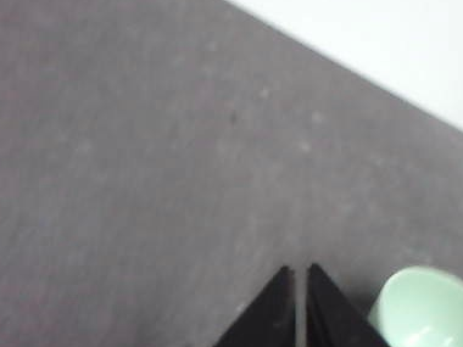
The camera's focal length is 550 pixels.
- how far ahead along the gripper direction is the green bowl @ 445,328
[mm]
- That'd be 206mm.
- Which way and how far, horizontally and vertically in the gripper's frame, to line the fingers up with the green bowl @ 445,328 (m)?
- The gripper should go 0.097m right and 0.176m down.
